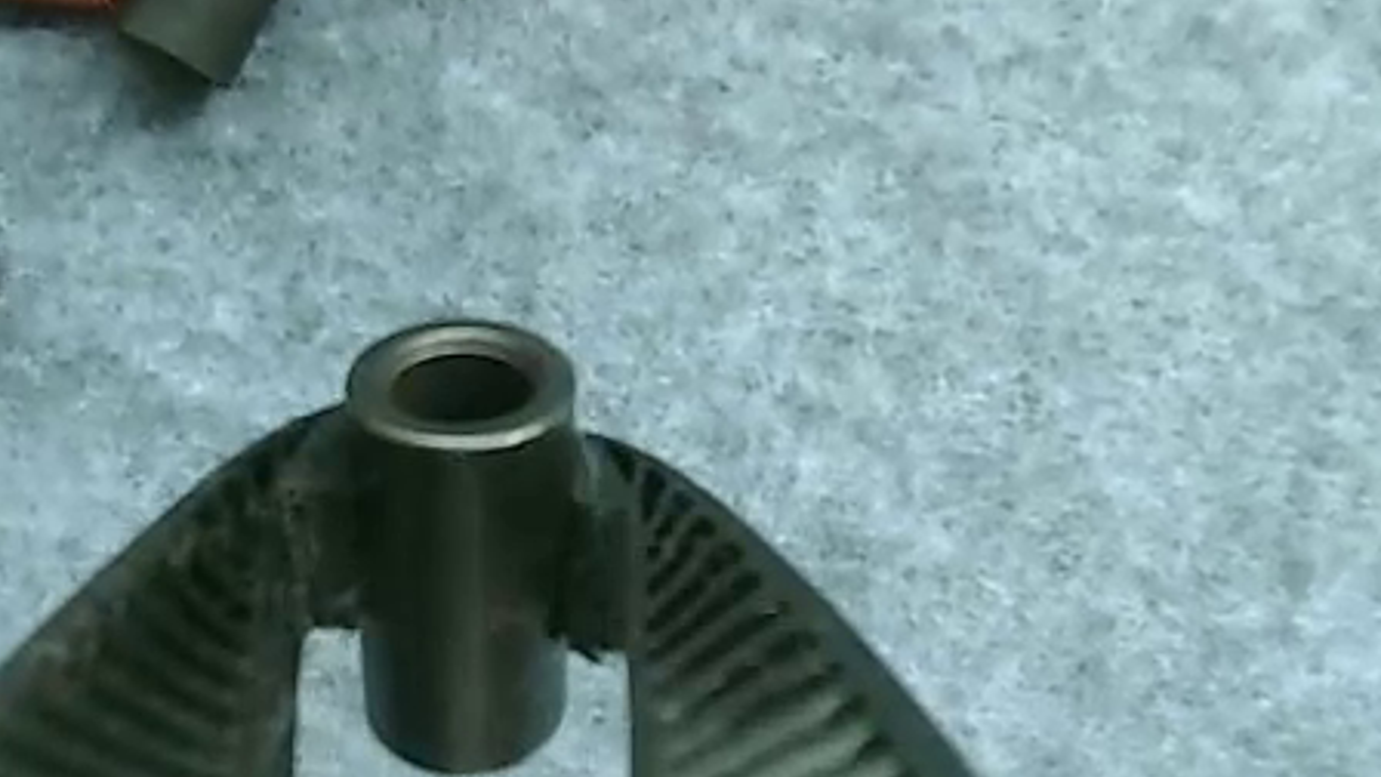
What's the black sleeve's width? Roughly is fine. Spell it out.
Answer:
Two centimetres.
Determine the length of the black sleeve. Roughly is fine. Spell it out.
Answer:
Four centimetres.
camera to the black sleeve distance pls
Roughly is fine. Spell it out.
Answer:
Eleven centimetres.
